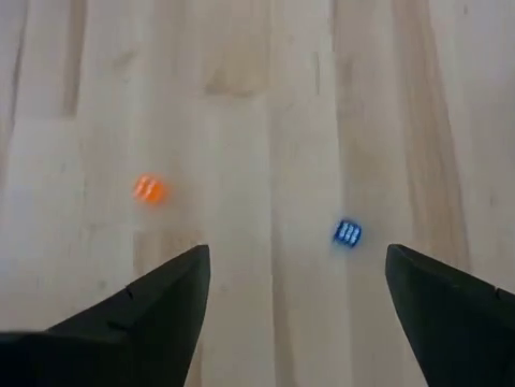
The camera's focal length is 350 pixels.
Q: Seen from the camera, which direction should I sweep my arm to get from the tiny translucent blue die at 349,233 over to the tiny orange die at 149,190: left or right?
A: left
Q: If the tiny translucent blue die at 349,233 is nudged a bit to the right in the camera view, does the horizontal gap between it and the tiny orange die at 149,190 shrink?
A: no
